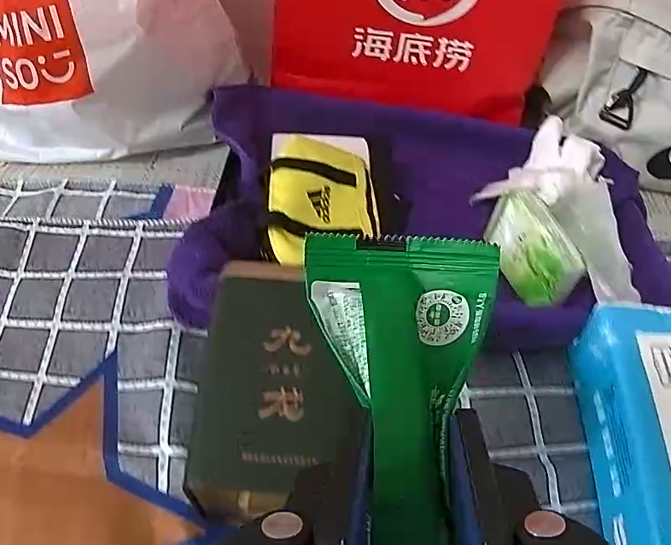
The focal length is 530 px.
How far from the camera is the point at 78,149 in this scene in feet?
1.249

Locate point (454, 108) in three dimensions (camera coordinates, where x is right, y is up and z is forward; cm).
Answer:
(10.1, 14.5, 43.5)

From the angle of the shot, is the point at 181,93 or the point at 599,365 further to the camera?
the point at 181,93

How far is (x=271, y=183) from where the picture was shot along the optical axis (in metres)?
0.318

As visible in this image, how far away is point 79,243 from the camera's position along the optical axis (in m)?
0.344

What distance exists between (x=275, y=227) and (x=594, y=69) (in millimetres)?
336

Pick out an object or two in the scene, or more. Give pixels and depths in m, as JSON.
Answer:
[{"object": "dark green box", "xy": [272, 381], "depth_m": 0.226}, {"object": "purple cloth", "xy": [460, 159], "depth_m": 0.437}, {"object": "yellow pouch", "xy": [323, 197], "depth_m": 0.327}, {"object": "green snack packet", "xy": [409, 372], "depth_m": 0.120}]

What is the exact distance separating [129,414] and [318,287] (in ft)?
0.617

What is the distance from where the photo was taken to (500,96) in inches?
16.75

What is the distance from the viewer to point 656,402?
0.238 metres

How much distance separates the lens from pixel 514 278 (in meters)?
0.350

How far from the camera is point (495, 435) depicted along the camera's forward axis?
0.283m

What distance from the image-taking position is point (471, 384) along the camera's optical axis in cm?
30.2

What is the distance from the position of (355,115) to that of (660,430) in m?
0.330

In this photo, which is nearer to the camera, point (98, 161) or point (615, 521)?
point (615, 521)

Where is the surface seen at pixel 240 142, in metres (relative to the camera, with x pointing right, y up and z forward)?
(-0.071, 0.095, 0.375)

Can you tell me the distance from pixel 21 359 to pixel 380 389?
0.266 metres

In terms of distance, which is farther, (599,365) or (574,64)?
(574,64)
